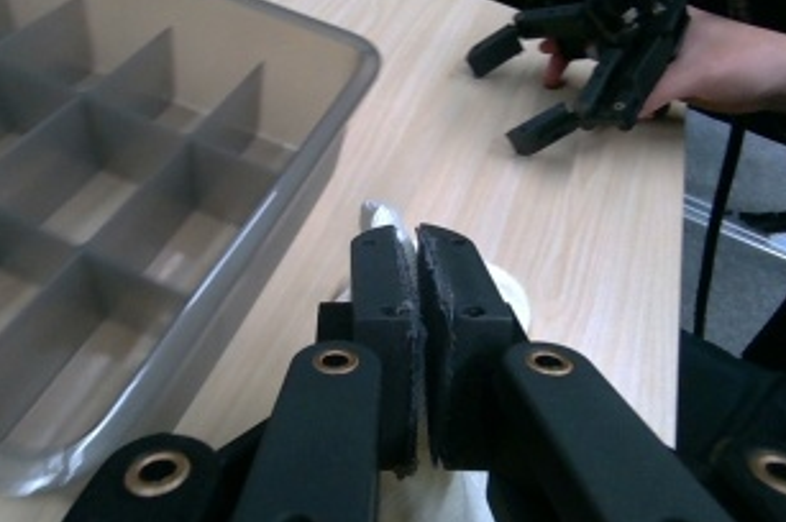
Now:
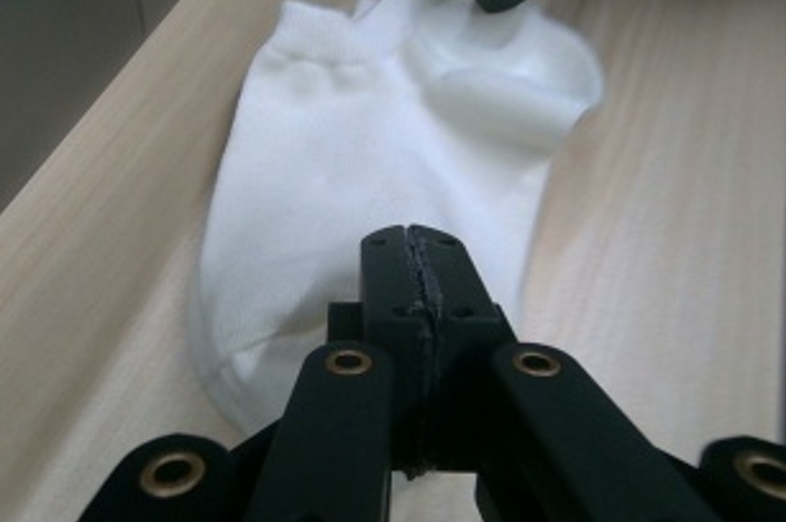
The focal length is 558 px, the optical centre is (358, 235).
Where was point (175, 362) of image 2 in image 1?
hidden
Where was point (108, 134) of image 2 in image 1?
[277, 304]
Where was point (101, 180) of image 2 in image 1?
[276, 332]
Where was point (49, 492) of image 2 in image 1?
hidden
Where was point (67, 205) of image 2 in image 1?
[260, 348]
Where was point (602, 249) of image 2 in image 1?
hidden
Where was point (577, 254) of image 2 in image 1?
hidden
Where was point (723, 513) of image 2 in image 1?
on the gripper
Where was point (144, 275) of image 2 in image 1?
hidden
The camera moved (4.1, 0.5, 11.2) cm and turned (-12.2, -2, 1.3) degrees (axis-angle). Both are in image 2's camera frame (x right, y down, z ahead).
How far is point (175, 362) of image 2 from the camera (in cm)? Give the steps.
In image 1: hidden, so can't triangulate
Depth: about 13.1 cm
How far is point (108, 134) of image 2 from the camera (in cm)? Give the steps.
In image 1: (277, 304)
Lens distortion: small
Corrected for the turn = (277, 304) rotated by (12.2, 2, -1.3) degrees = (297, 186)
Shift in x = 297 - 108 = 189 px
Pixels from centre = 297 - 358 = -61 px
Depth = (focal length * move right - pixels from centre * move ahead) / shift = (558 * 4.1 - (-61) * 11.2) / 189 = (2287.8 - (-683.2)) / 189 = 2971 / 189 = 15.7 cm
